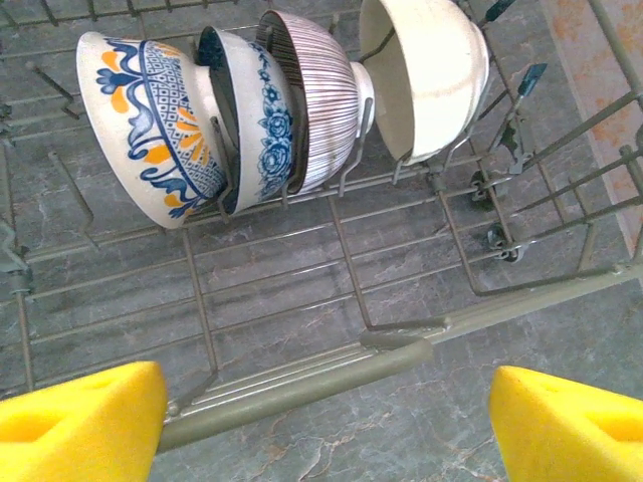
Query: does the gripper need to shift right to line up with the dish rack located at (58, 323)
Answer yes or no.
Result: No
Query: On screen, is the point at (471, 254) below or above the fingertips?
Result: Above
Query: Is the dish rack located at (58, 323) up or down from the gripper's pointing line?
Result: down
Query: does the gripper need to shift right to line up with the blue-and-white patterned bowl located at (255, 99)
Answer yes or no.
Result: No
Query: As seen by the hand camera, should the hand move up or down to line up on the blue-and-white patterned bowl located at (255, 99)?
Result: up
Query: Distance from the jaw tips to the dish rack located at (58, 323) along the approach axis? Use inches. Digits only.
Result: 6.2
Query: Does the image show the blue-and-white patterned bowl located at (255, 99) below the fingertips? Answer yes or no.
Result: No
